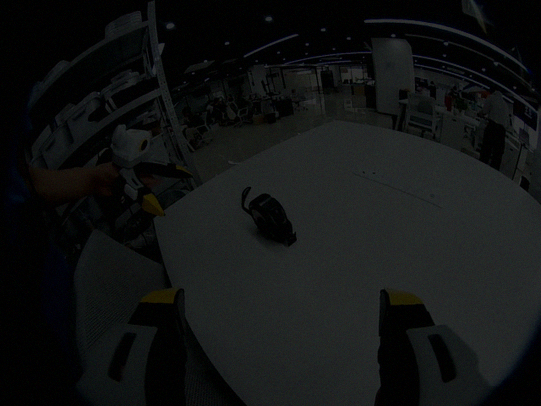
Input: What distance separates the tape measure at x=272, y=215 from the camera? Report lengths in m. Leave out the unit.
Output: 0.34
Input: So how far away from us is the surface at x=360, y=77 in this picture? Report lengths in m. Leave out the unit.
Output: 4.53
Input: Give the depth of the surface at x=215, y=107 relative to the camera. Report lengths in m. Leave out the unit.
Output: 5.06
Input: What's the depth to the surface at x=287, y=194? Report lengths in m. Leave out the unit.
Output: 0.50
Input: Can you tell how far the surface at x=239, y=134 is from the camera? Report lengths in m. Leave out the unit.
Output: 4.33
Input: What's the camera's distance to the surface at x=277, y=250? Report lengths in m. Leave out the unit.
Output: 0.35
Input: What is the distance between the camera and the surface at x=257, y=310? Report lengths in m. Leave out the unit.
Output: 0.26
